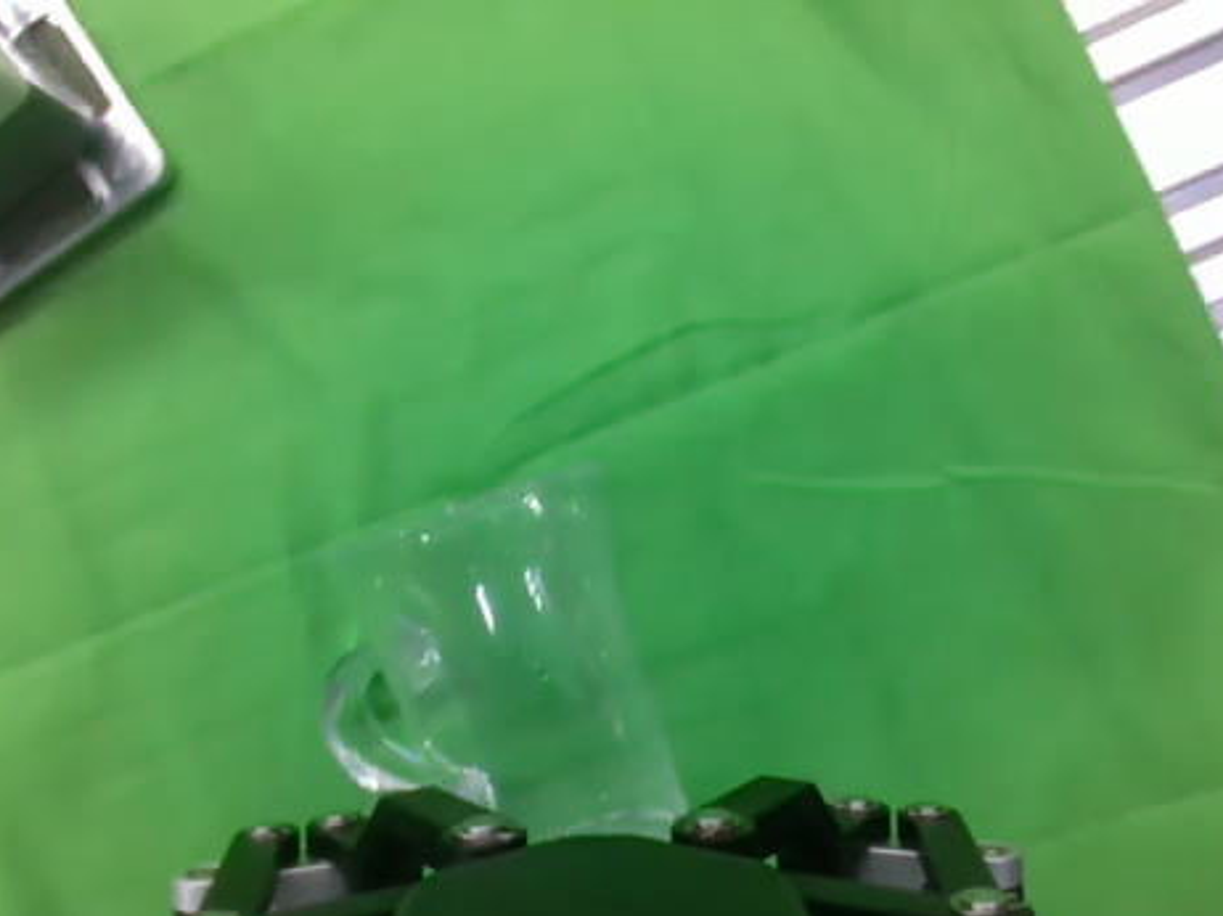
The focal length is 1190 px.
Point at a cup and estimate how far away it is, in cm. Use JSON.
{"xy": [485, 702], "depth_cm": 41.2}
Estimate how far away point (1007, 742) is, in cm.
39.0
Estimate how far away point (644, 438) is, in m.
0.40
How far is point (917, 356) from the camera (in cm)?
39.2
